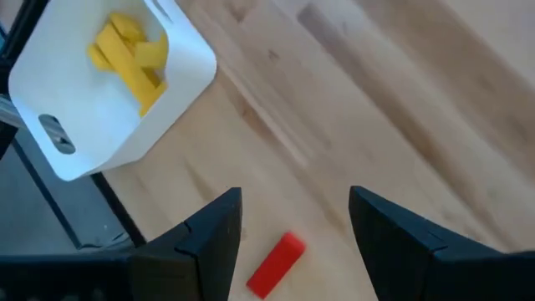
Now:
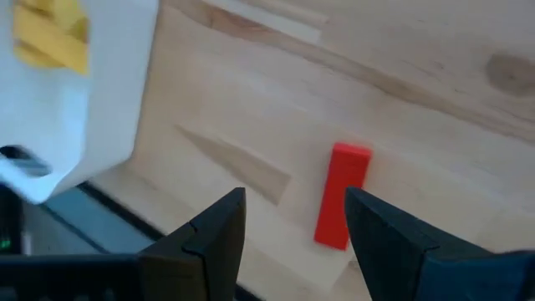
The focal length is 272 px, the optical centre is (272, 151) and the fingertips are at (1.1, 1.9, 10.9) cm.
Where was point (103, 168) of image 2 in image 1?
[117, 166]
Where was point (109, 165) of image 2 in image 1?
[122, 163]
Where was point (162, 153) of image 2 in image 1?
[164, 171]
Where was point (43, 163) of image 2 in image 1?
[64, 137]
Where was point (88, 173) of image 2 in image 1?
[107, 168]
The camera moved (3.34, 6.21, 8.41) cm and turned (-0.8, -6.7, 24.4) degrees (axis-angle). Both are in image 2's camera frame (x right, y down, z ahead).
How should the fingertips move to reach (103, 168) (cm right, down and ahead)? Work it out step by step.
Same point in image 1: (117, 166)
Lens distortion: small
Without the rotation = (117, 166) rotated by (0.8, 6.7, -24.4) degrees = (174, 214)
Shift in x = 174 − 103 = 71 px
Pixels from centre = 174 − 272 = -98 px
Depth = (focal length × move right − pixels from centre × move ahead) ÷ shift = (272 × 3.34 − (-98) × 8.41) ÷ 71 = (908.48 − (-824.18)) ÷ 71 = 1732.66 ÷ 71 = 24.4 cm
Right of the camera ≈ -15.4 cm
Down from the camera ≈ 1.6 cm
Offset = (right, down, depth) − fingertips = (-15.4, 1.6, 24.4) − (1.1, 1.9, 10.9) = (-16.5, -0.3, 13.5) cm
If I closed now, would that point be between the fingertips? no
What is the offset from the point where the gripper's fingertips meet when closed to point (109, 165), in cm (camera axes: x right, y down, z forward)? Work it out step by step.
Same point in image 1: (122, 163)
Lens distortion: small
Without the rotation = (122, 163) rotated by (0.8, 6.7, -24.4) degrees = (177, 210)
Shift in x = 177 − 109 = 68 px
Pixels from centre = 177 − 272 = -95 px
Depth = (focal length × move right − pixels from centre × move ahead) ÷ shift = (272 × 3.34 − (-95) × 8.41) ÷ 68 = (908.48 − (-798.95)) ÷ 68 = 1707.43 ÷ 68 = 25.1 cm
Right of the camera ≈ -15.3 cm
Down from the camera ≈ 1.4 cm
Offset = (right, down, depth) − fingertips = (-15.3, 1.4, 25.1) − (1.1, 1.9, 10.9) = (-16.4, -0.5, 14.2) cm
If I closed now, would that point be between the fingertips? no
